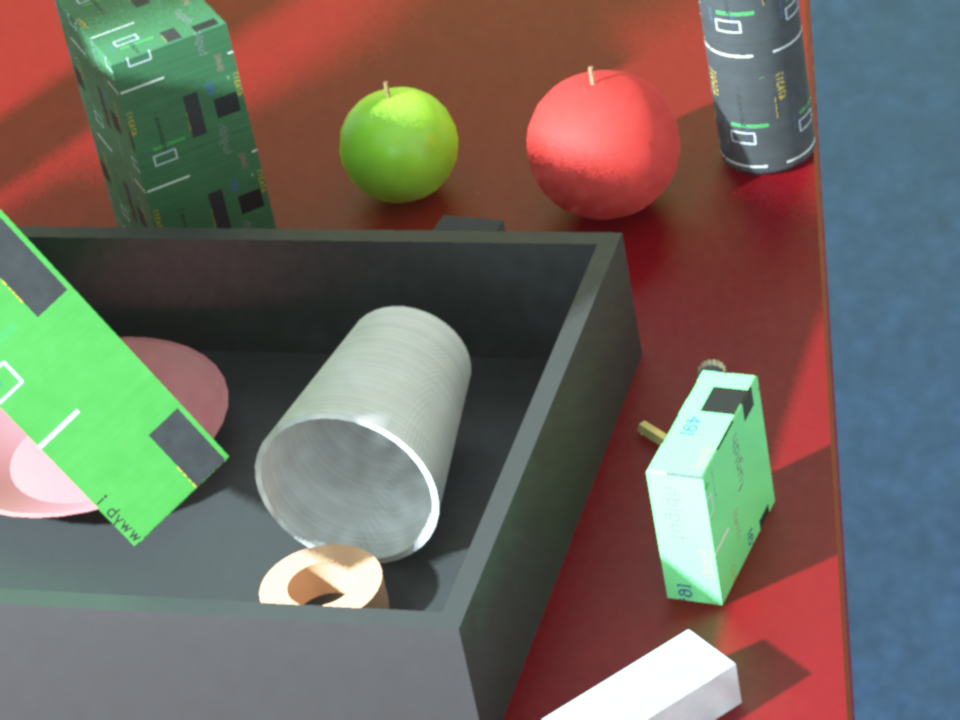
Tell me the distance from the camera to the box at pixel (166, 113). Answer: 1.59 metres
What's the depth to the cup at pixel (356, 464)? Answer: 1.47 metres
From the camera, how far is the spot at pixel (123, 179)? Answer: 1.65 metres
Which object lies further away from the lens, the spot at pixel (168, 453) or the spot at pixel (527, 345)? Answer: The spot at pixel (527, 345)
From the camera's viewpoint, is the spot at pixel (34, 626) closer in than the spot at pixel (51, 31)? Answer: Yes
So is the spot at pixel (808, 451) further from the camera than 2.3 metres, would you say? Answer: No
